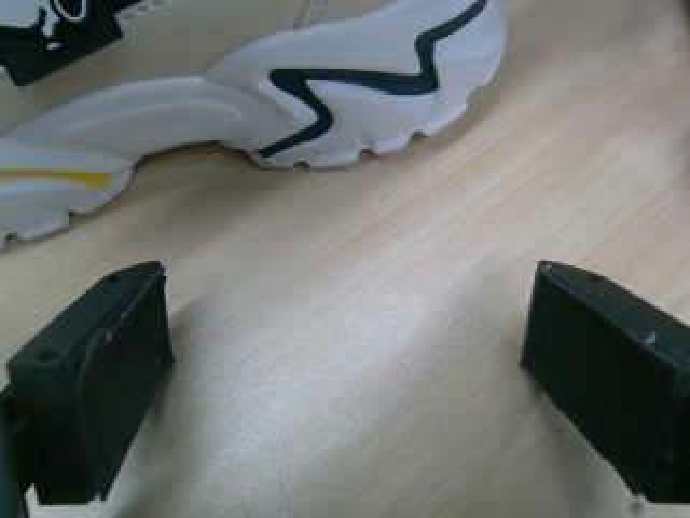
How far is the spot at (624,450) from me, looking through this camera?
roughly 7.2cm
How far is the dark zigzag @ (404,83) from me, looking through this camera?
roughly 11.5cm
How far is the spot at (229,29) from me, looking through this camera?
roughly 9.2cm
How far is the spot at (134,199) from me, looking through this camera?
roughly 11.8cm
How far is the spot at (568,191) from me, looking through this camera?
roughly 13.2cm
